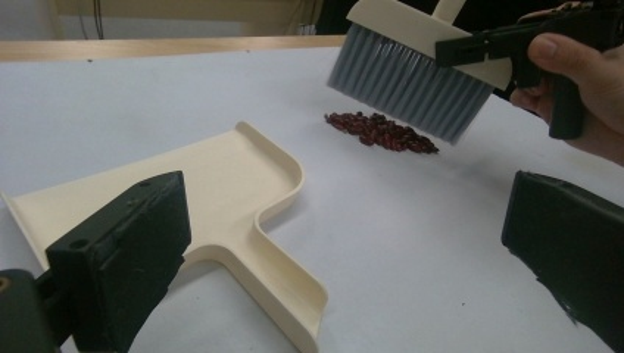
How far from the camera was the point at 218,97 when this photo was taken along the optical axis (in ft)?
1.133

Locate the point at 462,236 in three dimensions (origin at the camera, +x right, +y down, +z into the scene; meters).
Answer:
(0.128, 0.051, 0.271)

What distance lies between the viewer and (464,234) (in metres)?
0.273

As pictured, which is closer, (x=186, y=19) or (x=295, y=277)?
(x=295, y=277)

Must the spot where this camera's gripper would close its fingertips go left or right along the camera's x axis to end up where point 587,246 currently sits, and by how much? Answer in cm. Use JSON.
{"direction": "right", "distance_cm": 5.1}

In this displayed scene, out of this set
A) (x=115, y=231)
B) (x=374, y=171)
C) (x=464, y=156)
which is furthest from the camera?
(x=464, y=156)

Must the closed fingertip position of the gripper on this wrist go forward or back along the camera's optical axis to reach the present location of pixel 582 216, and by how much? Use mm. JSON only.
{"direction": "back", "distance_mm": 40}

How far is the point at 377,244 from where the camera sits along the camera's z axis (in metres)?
0.240

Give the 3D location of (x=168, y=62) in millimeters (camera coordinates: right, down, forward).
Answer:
(-172, -137, 382)

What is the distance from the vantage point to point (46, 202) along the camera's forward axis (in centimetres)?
19.4

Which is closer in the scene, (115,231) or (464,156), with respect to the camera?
(115,231)

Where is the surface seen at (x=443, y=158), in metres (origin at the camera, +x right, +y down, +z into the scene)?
(0.151, -0.021, 0.366)

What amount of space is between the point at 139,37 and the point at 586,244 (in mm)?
1656

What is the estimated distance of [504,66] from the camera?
282 mm

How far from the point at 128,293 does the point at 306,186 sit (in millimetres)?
210

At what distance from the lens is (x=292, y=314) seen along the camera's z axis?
0.165 metres

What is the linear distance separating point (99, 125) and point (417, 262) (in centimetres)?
27.7

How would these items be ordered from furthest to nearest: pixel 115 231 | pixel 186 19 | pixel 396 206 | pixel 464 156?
pixel 186 19 → pixel 464 156 → pixel 396 206 → pixel 115 231

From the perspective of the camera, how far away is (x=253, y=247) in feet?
0.677

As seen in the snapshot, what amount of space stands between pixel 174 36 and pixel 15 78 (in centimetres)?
136.3

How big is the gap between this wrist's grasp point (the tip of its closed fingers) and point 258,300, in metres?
0.106

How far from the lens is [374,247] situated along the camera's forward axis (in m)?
0.237

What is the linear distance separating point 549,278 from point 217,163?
0.756ft

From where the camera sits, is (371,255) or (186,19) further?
(186,19)

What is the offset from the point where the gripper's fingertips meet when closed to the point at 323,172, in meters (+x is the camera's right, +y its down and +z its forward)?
(0.000, -0.005, 0.179)

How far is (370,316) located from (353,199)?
0.103m

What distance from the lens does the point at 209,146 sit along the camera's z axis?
27.5 centimetres
